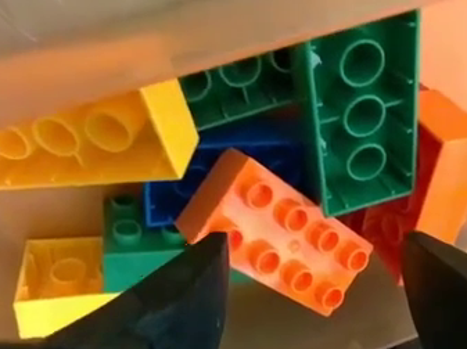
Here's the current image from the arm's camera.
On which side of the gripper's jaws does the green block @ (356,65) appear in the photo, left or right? right
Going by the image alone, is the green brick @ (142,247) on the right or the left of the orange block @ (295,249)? left
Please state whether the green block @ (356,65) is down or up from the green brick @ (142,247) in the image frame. up
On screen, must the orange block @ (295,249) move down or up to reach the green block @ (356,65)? up
